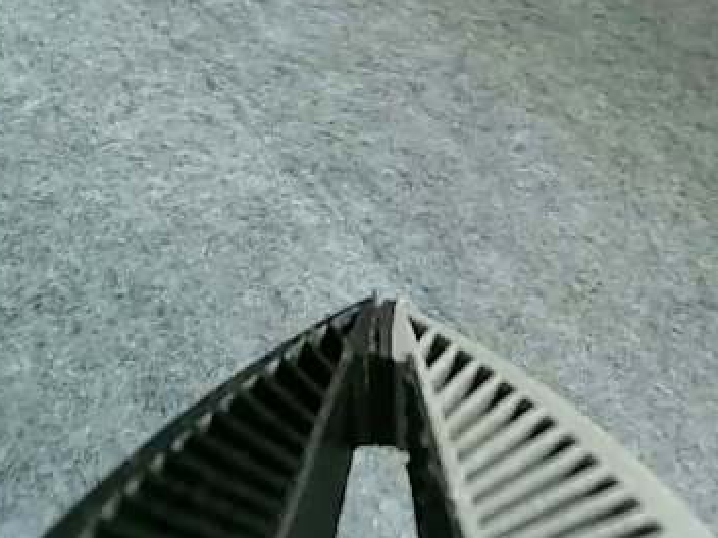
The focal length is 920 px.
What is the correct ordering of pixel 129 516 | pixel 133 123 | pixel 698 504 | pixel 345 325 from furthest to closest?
pixel 133 123
pixel 698 504
pixel 345 325
pixel 129 516

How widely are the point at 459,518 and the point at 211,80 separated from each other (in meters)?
0.201

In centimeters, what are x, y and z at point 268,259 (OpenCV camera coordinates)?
(-2.3, -0.2, 23.4)

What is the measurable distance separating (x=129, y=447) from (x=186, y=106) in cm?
10.3

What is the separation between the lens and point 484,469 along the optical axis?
0.098 meters

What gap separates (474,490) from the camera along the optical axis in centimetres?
9.6

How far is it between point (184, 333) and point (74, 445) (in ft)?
0.113

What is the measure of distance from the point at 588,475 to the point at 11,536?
126 millimetres

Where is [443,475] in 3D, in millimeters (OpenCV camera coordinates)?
(9, 22, 99)

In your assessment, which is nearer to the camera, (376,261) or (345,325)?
(345,325)

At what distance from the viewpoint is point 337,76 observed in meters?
0.286

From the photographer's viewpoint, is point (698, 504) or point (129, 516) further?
point (698, 504)

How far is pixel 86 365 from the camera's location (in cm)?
20.5

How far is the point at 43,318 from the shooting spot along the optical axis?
0.684ft

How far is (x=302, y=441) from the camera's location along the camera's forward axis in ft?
0.342

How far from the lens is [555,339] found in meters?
0.246

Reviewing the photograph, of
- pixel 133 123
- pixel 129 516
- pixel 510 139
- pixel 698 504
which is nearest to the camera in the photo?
pixel 129 516

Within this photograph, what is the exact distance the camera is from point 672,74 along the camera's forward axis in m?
0.342

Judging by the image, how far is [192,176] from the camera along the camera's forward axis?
0.801 feet

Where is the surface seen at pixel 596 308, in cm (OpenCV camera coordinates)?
(6.7, 1.1, 25.7)

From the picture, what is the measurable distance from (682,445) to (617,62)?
15.9cm

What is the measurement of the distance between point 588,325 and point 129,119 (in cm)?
13.7
